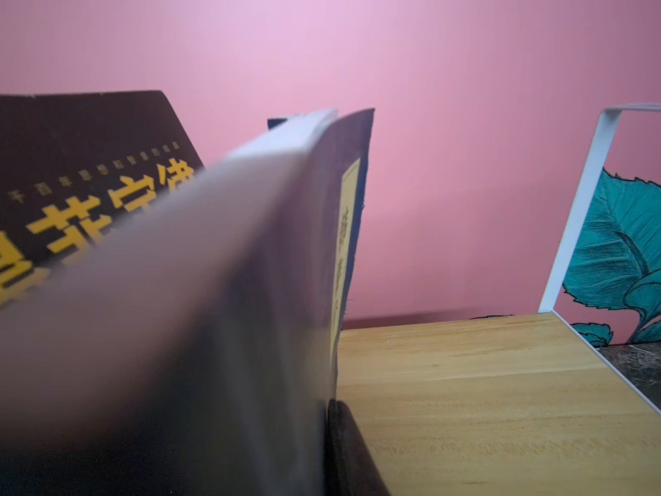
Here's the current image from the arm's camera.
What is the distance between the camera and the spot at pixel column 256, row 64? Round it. Looks like 32 cm.
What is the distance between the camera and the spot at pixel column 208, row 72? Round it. Looks like 31 cm.
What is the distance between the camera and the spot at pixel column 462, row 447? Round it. Looks like 17 cm.
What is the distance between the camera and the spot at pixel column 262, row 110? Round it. Looks like 33 cm.
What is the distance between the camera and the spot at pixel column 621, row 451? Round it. Looks like 17 cm.
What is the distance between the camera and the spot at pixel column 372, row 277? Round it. Looks like 43 cm.
